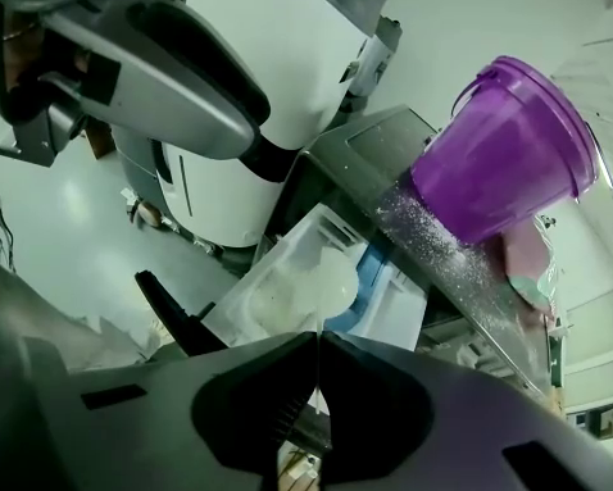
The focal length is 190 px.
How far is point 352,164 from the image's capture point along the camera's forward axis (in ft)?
0.54

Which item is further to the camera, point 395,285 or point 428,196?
point 395,285

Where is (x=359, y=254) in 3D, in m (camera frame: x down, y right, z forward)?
(0.009, 0.053, 0.190)

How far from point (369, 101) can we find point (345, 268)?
1.49 m

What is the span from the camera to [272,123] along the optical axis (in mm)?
339

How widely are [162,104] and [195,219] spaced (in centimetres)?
65.7

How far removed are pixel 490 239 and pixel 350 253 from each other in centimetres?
26.2

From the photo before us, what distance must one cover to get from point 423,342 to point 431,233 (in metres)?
0.13

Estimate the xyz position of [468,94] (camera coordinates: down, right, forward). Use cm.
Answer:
(-15.7, 16.6, 13.0)

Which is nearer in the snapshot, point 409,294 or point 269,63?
point 409,294

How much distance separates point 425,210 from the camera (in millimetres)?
182

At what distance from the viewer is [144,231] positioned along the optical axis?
826 millimetres

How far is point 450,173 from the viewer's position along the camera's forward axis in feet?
0.52

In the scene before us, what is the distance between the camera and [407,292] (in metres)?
0.21

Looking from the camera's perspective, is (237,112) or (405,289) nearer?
(237,112)

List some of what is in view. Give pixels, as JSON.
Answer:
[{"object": "bucket", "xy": [504, 153]}, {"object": "drawer", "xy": [272, 296]}]

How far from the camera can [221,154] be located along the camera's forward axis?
0.08m

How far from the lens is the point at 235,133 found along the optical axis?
0.233 ft
